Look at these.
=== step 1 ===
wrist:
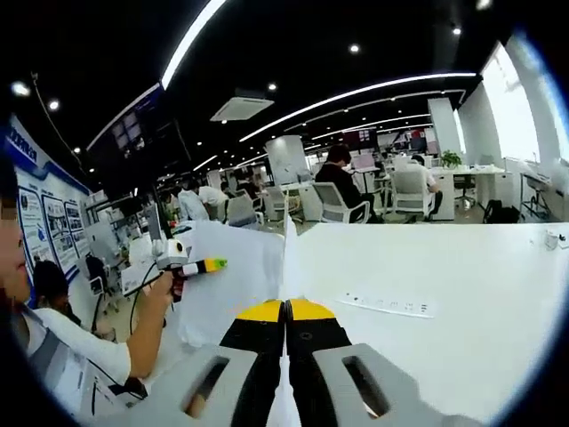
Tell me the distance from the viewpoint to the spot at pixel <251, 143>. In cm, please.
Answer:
550.1 cm
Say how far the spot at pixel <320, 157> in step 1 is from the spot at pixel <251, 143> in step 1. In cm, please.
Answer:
224.2 cm
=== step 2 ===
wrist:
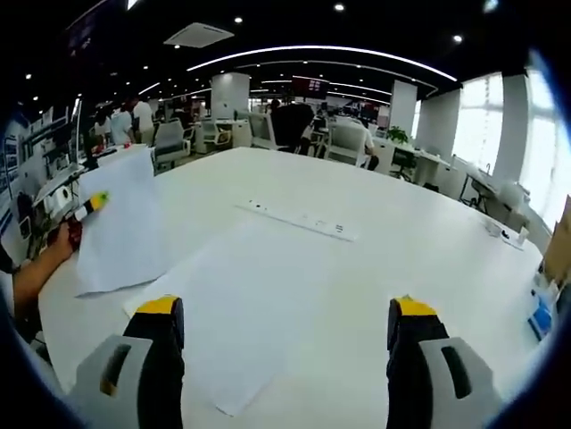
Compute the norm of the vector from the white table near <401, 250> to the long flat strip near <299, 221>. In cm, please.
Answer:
23.6 cm
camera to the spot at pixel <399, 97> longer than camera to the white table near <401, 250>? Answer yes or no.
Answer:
Yes
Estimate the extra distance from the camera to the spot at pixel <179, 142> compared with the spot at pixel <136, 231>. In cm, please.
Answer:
220.2 cm
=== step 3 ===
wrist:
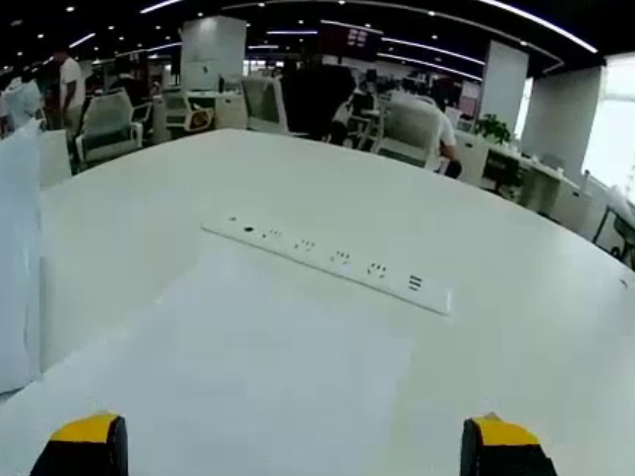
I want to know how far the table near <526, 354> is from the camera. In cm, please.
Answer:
23.2 cm
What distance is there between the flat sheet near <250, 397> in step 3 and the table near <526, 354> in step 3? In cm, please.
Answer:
25.7 cm
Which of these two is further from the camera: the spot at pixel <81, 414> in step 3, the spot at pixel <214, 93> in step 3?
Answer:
The spot at pixel <214, 93> in step 3
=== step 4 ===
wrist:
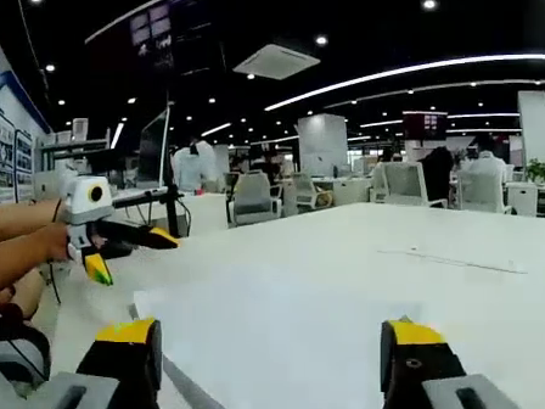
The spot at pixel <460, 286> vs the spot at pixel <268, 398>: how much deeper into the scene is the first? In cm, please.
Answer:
12.6 cm
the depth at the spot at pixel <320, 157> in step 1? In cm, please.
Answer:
572.6 cm
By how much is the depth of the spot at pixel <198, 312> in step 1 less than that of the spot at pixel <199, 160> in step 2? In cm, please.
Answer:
45.6 cm
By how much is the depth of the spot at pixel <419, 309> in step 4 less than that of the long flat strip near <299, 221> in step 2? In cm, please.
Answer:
16.1 cm
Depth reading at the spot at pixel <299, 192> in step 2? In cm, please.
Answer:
53.8 cm
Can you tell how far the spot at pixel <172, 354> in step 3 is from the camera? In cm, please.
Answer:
18.8 cm
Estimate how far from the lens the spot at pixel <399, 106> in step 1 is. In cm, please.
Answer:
456.9 cm
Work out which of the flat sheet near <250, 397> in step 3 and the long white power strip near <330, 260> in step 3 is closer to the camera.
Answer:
The flat sheet
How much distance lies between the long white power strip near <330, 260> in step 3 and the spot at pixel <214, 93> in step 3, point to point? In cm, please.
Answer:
390.6 cm
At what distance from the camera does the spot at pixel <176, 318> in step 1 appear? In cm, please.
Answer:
50.6 cm
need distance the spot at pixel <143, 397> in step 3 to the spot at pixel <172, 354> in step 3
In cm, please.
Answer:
4.1 cm
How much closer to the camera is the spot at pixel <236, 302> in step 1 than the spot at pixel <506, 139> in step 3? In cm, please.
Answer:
238.0 cm
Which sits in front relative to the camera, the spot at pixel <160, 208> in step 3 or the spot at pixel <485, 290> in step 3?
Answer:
The spot at pixel <485, 290> in step 3
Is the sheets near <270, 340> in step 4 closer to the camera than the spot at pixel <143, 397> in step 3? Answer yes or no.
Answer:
No
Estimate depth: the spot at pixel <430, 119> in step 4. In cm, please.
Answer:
251.5 cm
